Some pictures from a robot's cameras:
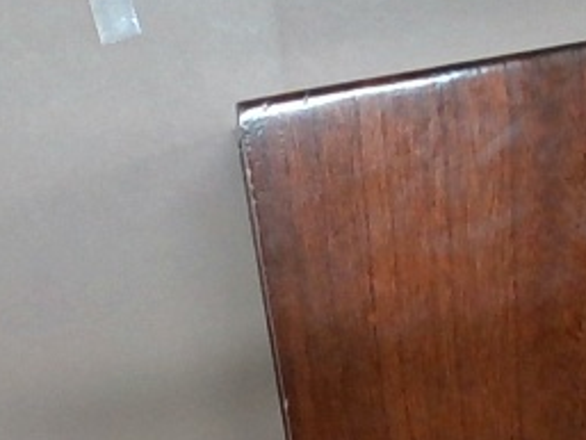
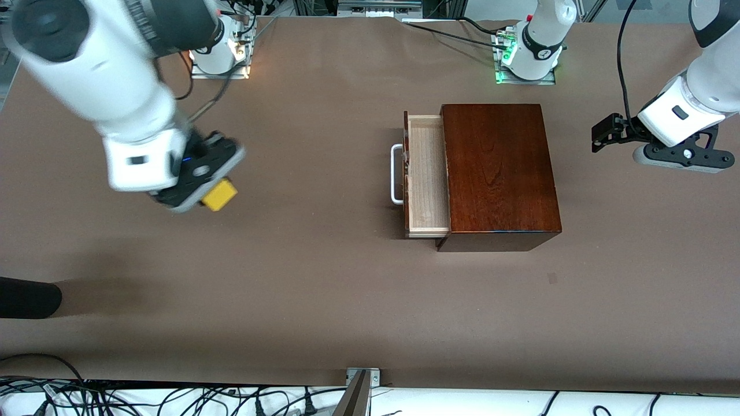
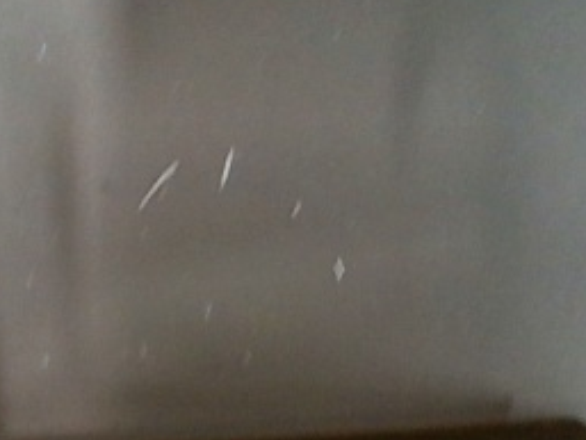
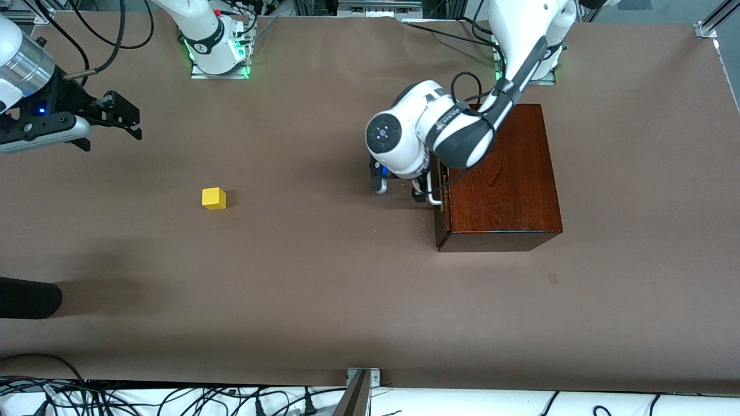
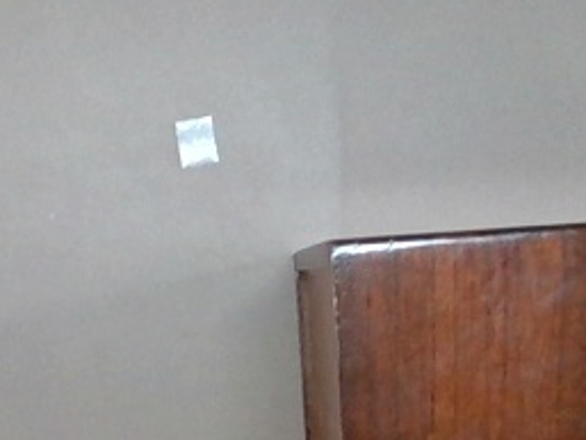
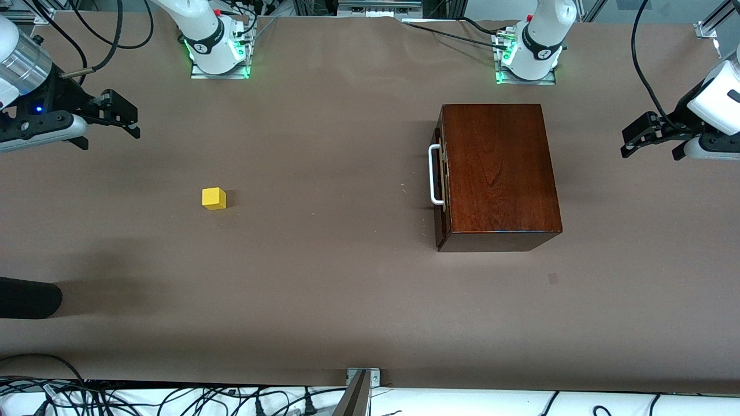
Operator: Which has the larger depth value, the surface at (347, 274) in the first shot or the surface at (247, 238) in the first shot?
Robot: the surface at (247, 238) in the first shot
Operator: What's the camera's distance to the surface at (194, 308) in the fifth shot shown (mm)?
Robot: approx. 564 mm
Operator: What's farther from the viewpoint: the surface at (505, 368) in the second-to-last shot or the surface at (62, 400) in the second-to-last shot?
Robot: the surface at (62, 400) in the second-to-last shot
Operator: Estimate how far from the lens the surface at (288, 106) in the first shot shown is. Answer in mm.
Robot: approx. 325 mm
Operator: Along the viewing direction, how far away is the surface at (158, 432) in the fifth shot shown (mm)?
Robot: approx. 556 mm
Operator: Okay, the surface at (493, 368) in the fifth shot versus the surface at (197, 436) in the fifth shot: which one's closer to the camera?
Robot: the surface at (493, 368) in the fifth shot
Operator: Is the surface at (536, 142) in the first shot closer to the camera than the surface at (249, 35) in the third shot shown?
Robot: nope
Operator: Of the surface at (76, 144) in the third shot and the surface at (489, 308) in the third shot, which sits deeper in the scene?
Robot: the surface at (489, 308) in the third shot
